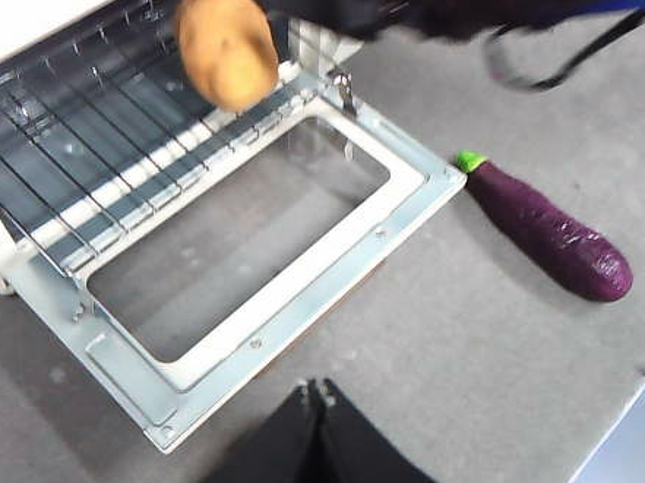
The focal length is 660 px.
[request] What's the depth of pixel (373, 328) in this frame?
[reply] 19 inches
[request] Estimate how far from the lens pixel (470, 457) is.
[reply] 17 inches
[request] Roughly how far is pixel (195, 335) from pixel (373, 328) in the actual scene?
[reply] 5 inches
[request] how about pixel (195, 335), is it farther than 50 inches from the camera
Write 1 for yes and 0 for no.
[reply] 0
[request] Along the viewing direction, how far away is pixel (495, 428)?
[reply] 18 inches
